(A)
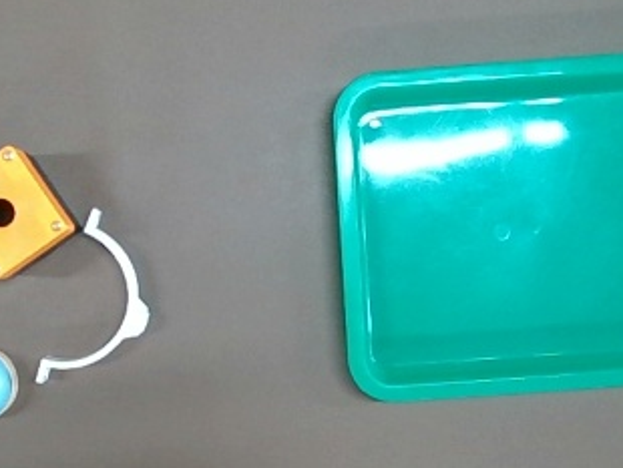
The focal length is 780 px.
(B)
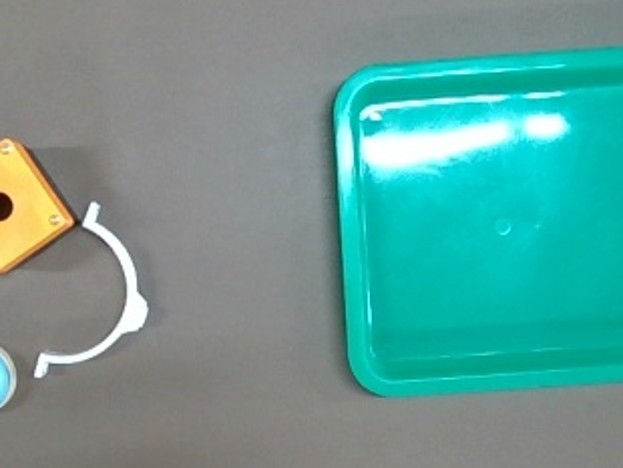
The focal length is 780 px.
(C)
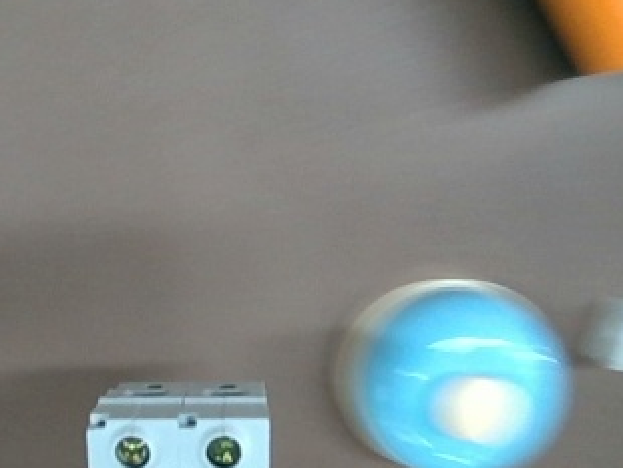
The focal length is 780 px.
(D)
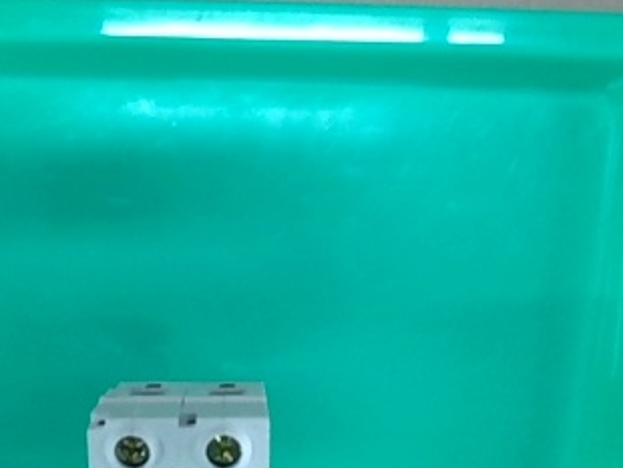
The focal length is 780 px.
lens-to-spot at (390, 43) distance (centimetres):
26.6
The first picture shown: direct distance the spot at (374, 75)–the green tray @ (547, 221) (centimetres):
18.9
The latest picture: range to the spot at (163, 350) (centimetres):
29.7
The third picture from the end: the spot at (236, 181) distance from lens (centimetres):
64.7
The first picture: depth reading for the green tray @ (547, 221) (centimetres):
67.3
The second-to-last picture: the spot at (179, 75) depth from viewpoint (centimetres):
23.9
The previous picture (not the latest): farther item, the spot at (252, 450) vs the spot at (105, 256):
spot at (105, 256)
